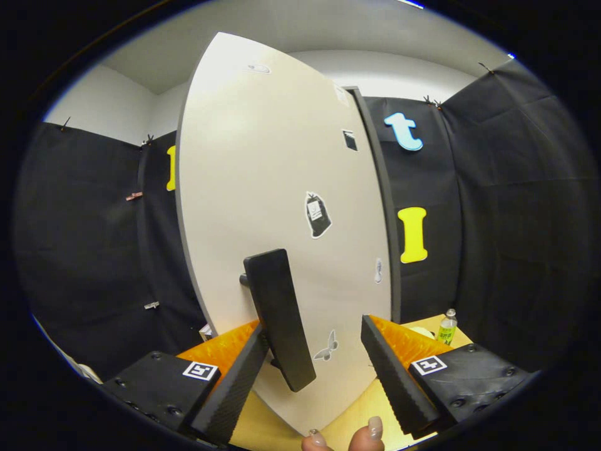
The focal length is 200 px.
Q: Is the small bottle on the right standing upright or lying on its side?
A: Upright
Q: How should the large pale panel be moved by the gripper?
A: Grasp the black handle firmly and swing the panel gently.
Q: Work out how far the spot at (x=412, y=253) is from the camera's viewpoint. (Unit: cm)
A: 87.8 cm or so.
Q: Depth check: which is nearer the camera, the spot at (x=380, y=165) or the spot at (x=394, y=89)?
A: I'd say the spot at (x=380, y=165).
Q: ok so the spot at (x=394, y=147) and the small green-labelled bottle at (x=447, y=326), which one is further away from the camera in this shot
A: Farther: the spot at (x=394, y=147)
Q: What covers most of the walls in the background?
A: Black fabric curtains
